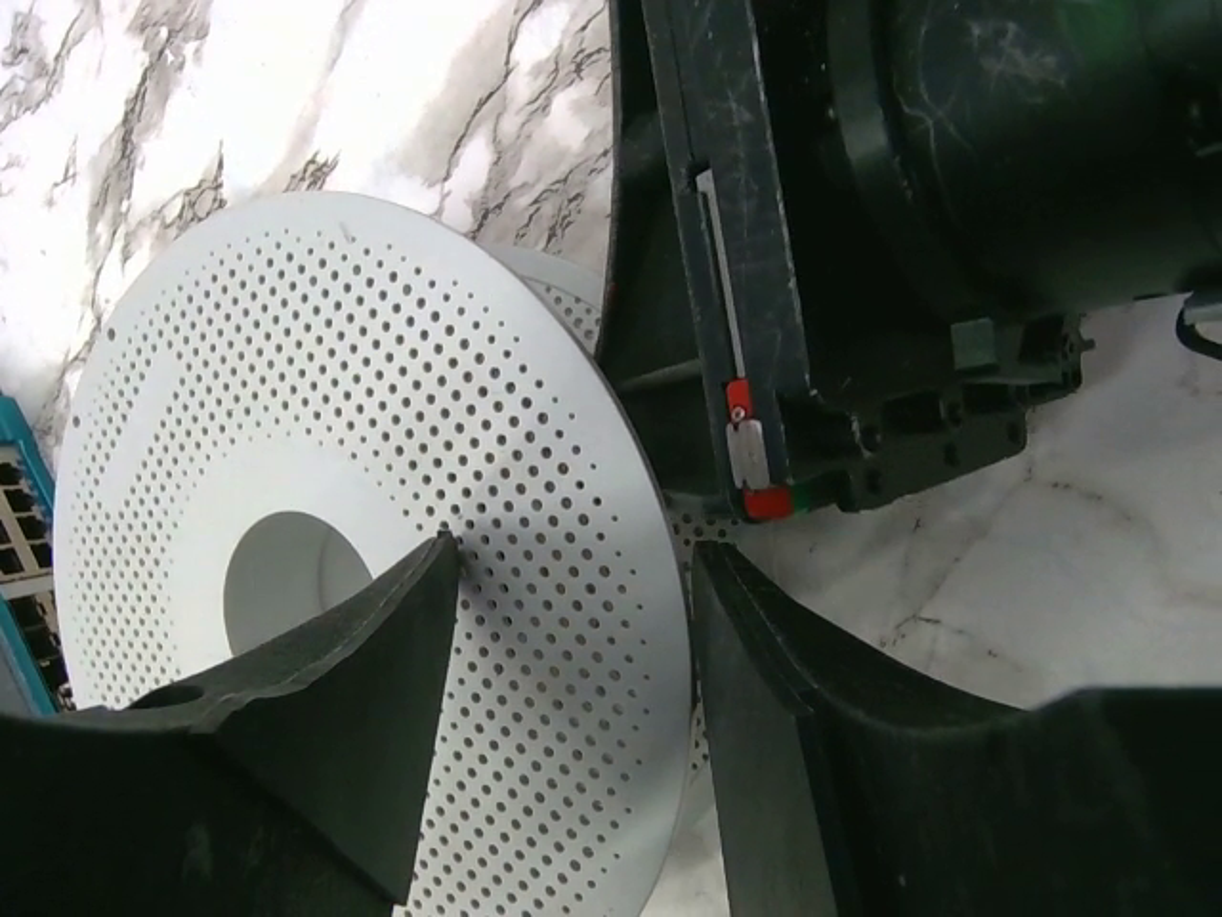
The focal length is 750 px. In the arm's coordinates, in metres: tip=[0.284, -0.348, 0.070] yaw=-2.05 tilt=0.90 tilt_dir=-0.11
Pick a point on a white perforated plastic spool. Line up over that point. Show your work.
White perforated plastic spool: pixel (319, 358)
Spot straight below the gripper: (584, 561)
Gap right in the image ≈ -0.060 m
Gap up in the image ≈ 0.042 m
Image right, in the arm's axes = (cos(yaw), sin(yaw)) = (cos(-2.05), sin(-2.05)) = (-0.461, -0.887)
Image up, in the arm's axes = (-sin(yaw), cos(yaw)) = (0.887, -0.461)
Move = gap right · image right + gap up · image up = -0.060 · (-0.461, -0.887) + 0.042 · (0.887, -0.461) = (0.065, 0.034) m
Target = tip + move = (0.284, -0.348) + (0.065, 0.034) = (0.349, -0.314) m
Length of the move = √(0.065² + 0.034²) = 0.073 m
Lined up before moving (within 0.02 m)? 0.073 ≥ 0.02, so no
